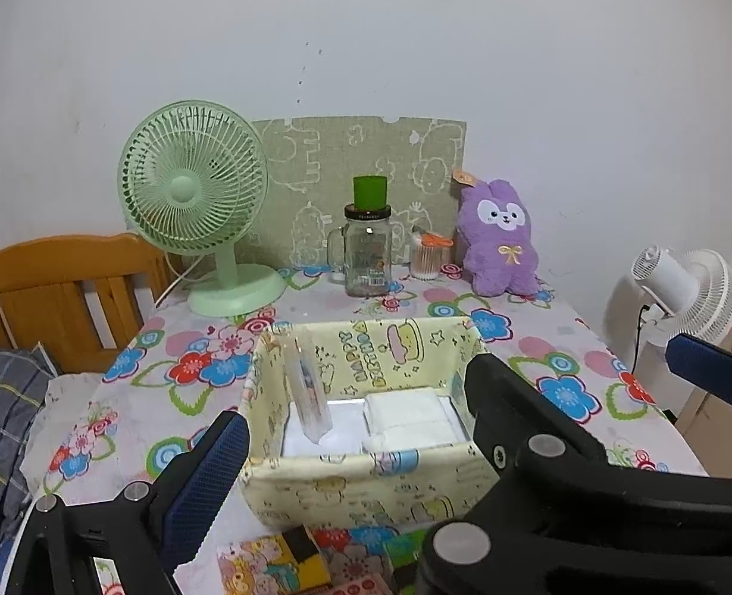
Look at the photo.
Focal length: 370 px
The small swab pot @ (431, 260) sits 24.8 inches from the camera.
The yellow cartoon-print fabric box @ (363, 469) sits 7.6 inches from the camera.
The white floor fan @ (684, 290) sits 22.0 inches from the camera.
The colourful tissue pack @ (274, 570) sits 7.4 inches from the camera.
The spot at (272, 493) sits 7.8 inches from the camera.
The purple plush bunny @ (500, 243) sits 22.5 inches from the camera.
